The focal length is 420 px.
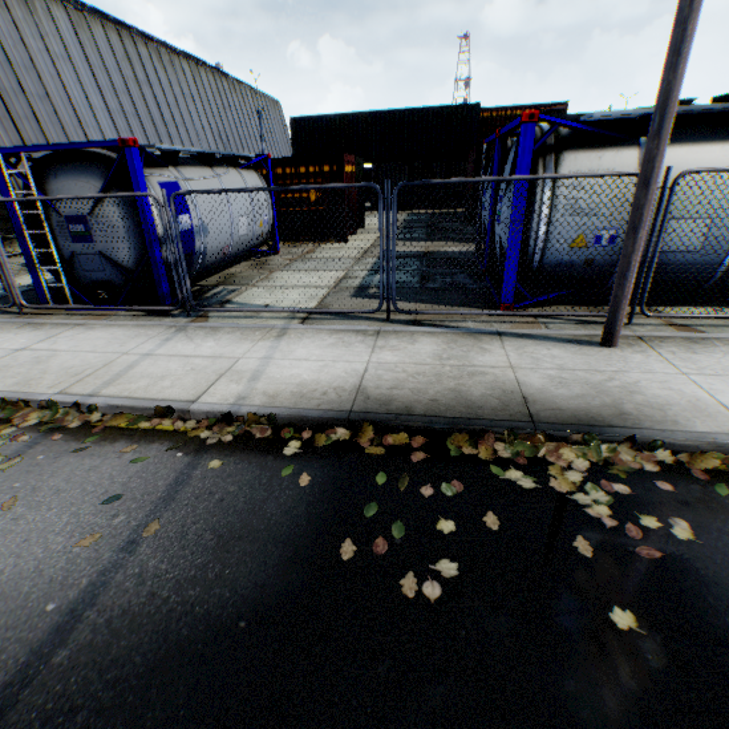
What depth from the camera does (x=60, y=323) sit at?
7812 millimetres

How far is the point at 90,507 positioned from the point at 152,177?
6864mm

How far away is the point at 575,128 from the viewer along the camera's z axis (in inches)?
265

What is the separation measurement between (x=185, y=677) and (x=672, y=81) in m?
6.88

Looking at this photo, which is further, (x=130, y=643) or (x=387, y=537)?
(x=387, y=537)

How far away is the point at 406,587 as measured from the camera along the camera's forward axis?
276 cm

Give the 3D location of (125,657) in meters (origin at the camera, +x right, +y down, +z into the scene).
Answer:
(-1.40, 1.71, 2.35)

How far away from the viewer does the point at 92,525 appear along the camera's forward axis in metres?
3.31

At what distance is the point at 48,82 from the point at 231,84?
2549cm

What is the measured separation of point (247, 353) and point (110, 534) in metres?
3.30

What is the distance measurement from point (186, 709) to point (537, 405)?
3.94 meters

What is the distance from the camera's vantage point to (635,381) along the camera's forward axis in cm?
506

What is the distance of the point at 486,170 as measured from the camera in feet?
37.9

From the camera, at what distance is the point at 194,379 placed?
5.39 metres

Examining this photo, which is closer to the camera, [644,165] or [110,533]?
[110,533]

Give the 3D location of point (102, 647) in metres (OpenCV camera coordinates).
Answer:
(-1.57, 1.69, 2.40)

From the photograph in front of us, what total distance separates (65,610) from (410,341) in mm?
5016

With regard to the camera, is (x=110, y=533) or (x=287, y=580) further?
(x=110, y=533)

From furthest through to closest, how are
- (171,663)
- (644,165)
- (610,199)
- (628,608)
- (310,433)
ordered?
1. (610,199)
2. (644,165)
3. (310,433)
4. (628,608)
5. (171,663)

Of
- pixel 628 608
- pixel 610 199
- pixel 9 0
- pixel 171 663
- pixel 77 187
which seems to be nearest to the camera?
pixel 171 663

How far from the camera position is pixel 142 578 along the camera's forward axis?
2.85 meters

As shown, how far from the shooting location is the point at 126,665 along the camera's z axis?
7.57 feet

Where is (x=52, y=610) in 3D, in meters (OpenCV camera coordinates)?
(-2.05, 1.61, 2.62)
